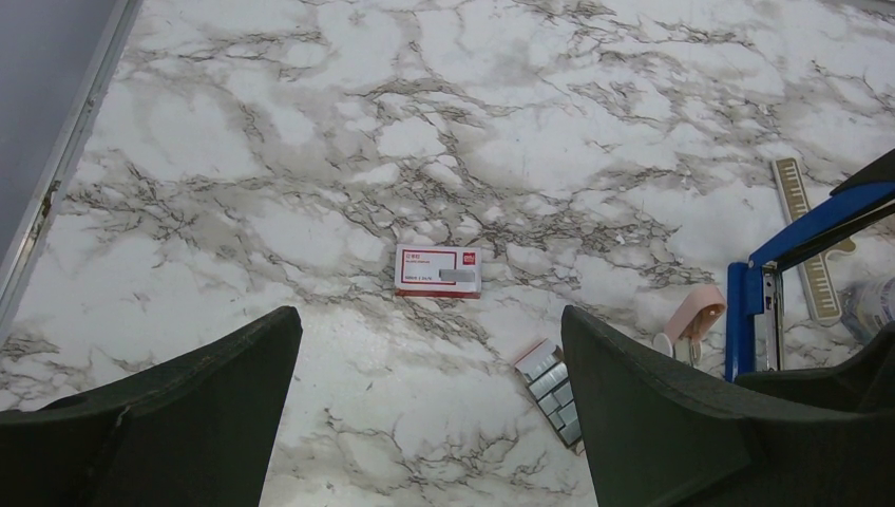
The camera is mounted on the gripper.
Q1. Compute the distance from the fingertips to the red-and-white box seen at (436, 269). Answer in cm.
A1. 21.0 cm.

